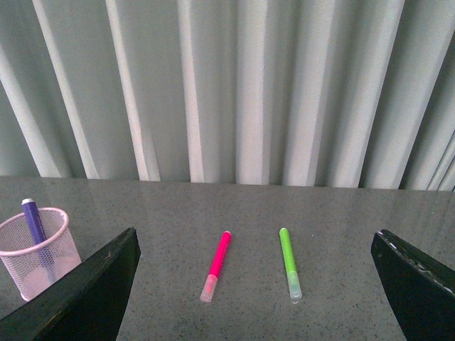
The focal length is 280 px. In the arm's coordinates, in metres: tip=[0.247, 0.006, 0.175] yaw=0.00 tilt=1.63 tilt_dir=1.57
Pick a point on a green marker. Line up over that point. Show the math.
Green marker: pixel (289, 263)
Spot straight below the gripper: below the image
Error right in the image ~ 0.077 m
Error up in the image ~ 0.240 m
Image right, in the arm's axes = (cos(yaw), sin(yaw)) = (cos(0.00), sin(0.00)) = (1.000, 0.000)
Image up, in the arm's axes = (-sin(yaw), cos(yaw)) = (0.000, 1.000)
Move = error right * image right + error up * image up = 0.077 * (1.000, 0.000) + 0.240 * (0.000, 1.000) = (0.077, 0.240) m
Target = tip + move = (0.247, 0.006) + (0.077, 0.240) = (0.324, 0.246) m
Distance to move = sqrt(0.077**2 + 0.240**2) = 0.252 m
Lined up before moving (within 0.02 m)? 0.252 >= 0.02, so no
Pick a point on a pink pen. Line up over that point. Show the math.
Pink pen: pixel (217, 264)
Spot straight below the gripper: below the image
Error right in the image ~ -0.032 m
Error up in the image ~ 0.239 m
Image right, in the arm's axes = (cos(yaw), sin(yaw)) = (cos(0.00), sin(0.00)) = (1.000, 0.000)
Image up, in the arm's axes = (-sin(yaw), cos(yaw)) = (0.000, 1.000)
Move = error right * image right + error up * image up = -0.032 * (1.000, 0.000) + 0.239 * (0.000, 1.000) = (-0.032, 0.239) m
Target = tip + move = (0.247, 0.006) + (-0.032, 0.239) = (0.215, 0.245) m
Distance to move = sqrt((-0.032)**2 + 0.239**2) = 0.241 m
Lined up before moving (within 0.02 m)? 0.241 >= 0.02, so no
